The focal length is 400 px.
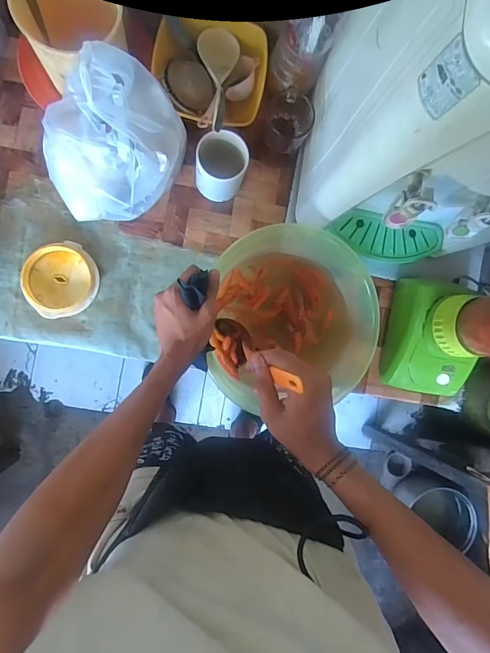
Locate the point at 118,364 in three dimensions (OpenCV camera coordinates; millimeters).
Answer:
(-460, 137, 1452)

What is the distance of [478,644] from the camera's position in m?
0.336

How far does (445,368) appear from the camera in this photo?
0.707 meters

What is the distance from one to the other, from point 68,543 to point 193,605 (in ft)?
0.378

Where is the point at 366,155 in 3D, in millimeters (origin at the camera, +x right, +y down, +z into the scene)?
(134, -189, 444)

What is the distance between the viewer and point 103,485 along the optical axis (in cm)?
37.9

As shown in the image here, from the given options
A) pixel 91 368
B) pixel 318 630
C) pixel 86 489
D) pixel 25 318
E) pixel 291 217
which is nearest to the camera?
pixel 318 630

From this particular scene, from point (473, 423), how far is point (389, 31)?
4.663 ft

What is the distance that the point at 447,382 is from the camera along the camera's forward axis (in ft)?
2.362

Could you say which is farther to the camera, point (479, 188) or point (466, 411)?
point (466, 411)

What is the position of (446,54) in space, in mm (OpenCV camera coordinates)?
(150, -202, 297)

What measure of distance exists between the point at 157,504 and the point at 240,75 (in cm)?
65.0

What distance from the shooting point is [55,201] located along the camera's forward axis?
0.661 meters

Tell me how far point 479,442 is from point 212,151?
144.7 cm

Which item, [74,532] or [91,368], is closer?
[74,532]

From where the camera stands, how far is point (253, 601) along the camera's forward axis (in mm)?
344

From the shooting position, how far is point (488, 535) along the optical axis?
0.917 m

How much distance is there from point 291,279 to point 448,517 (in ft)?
3.804

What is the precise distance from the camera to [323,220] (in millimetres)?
629

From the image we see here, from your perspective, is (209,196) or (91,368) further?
(91,368)

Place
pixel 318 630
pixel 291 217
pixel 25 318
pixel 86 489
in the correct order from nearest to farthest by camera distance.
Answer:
1. pixel 318 630
2. pixel 86 489
3. pixel 25 318
4. pixel 291 217

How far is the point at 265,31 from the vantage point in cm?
66.2

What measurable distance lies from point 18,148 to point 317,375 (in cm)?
61.8
